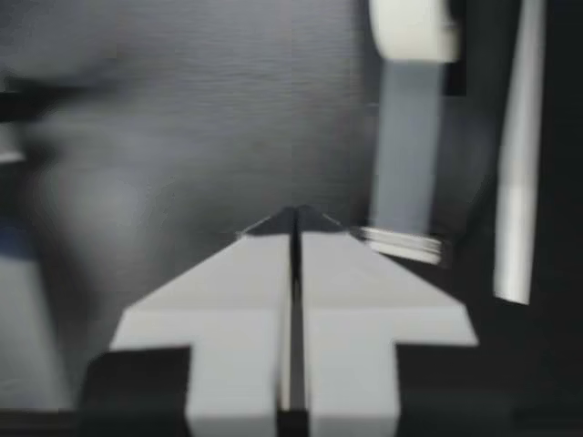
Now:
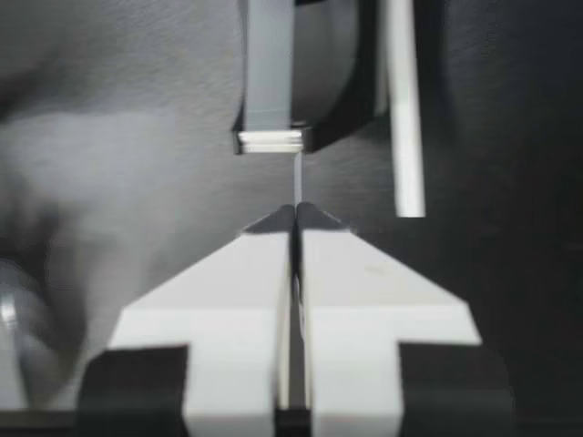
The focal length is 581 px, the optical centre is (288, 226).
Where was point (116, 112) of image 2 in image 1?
[186, 135]
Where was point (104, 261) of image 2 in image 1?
[157, 278]
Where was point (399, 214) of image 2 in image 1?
[495, 294]
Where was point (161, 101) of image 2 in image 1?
[241, 134]
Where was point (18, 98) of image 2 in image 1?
[72, 99]
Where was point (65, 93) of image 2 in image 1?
[128, 104]
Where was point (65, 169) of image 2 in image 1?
[121, 181]
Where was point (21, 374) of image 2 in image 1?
[56, 367]
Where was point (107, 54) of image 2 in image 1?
[181, 73]
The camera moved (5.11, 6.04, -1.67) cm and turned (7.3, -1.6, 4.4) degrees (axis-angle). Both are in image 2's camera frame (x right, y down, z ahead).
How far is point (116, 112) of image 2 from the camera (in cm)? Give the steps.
Same point in image 1: (186, 135)
Lens distortion: small
Without the rotation = (186, 135) rotated by (-7.3, 1.6, -4.4) degrees = (200, 217)
Parallax in y = 217 - 112 = 105 px
Pixels from centre = 217 - 226 = -9 px
Depth = (focal length · move down - pixels from centre · move ahead) / parallax = (581 · 6.04 - (-9) · (-1.67)) / 105 = (3509.24 - 15.03) / 105 = 3494.21 / 105 = 33.3 cm
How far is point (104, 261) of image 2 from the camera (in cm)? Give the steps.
Same point in image 1: (157, 278)
Lens distortion: small
Without the rotation = (157, 278) rotated by (-7.3, 1.6, -4.4) degrees = (179, 363)
Parallax in y = 363 - 261 = 102 px
Pixels from centre = 363 - 226 = 137 px
Depth = (focal length · move down - pixels from centre · move ahead) / parallax = (581 · 6.04 - 137 · (-1.67)) / 102 = (3509.24 - (-228.79)) / 102 = 3738.03 / 102 = 36.6 cm
